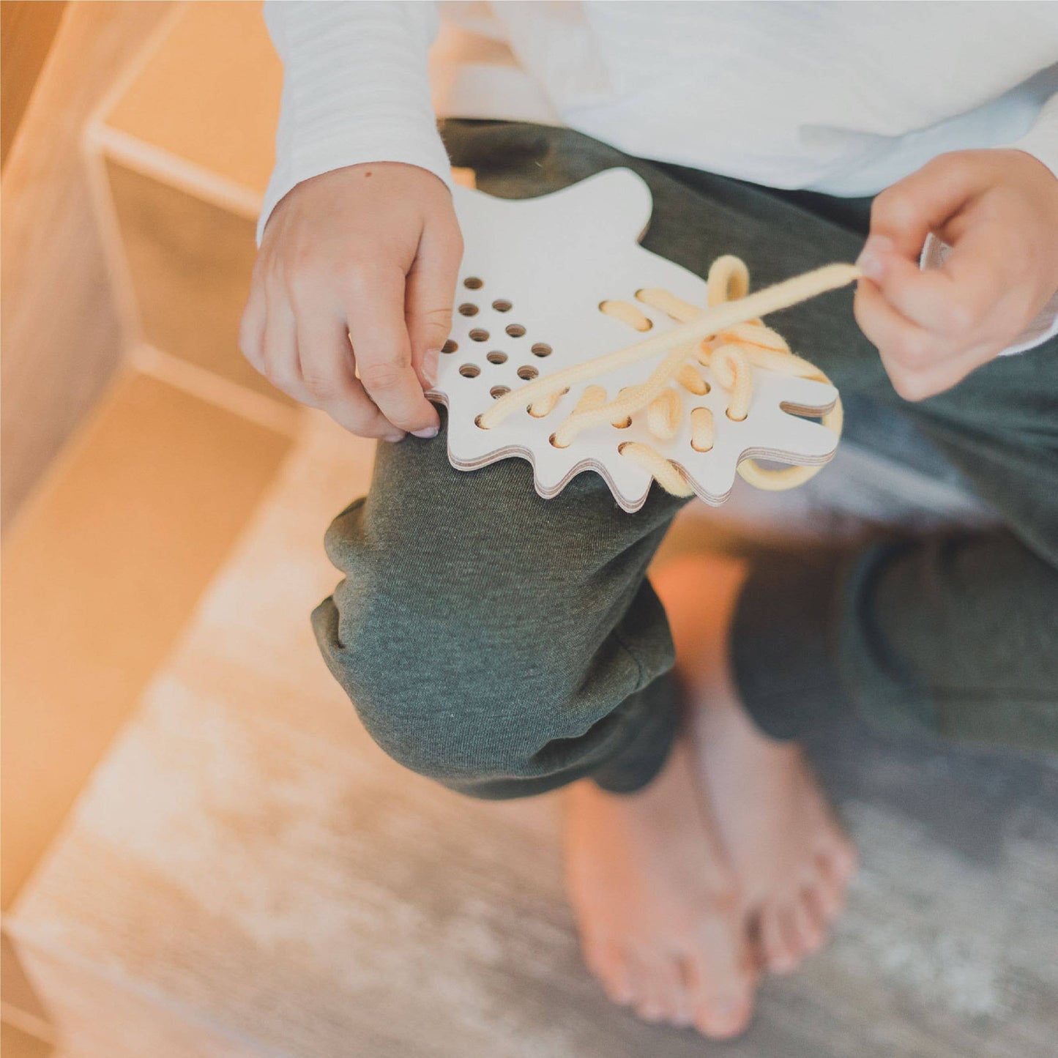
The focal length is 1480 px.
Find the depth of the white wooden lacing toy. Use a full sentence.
The white wooden lacing toy lies at roughly 50.2 cm from the camera.
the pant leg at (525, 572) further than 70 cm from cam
no
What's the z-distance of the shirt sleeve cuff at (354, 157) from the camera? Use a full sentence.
The picture puts the shirt sleeve cuff at (354, 157) at a depth of 47.6 cm.
